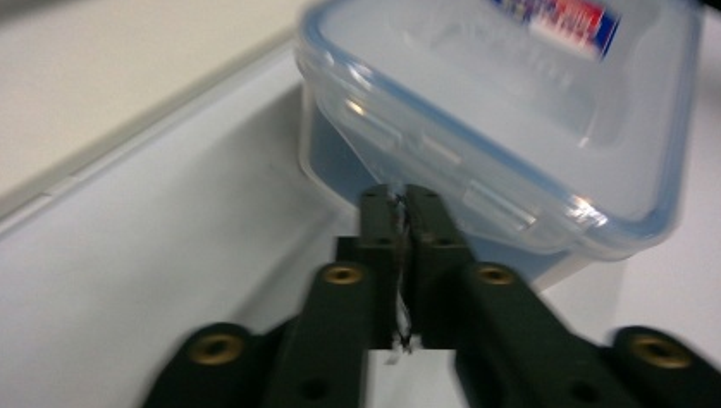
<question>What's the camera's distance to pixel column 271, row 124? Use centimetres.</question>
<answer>17.6</answer>
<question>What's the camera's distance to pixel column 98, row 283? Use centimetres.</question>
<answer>12.3</answer>
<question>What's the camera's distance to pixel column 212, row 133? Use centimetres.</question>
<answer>16.6</answer>
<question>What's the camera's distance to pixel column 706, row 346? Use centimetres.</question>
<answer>15.4</answer>
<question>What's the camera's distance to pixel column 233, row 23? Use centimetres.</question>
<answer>19.3</answer>
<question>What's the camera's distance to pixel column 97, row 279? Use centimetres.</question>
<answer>12.3</answer>
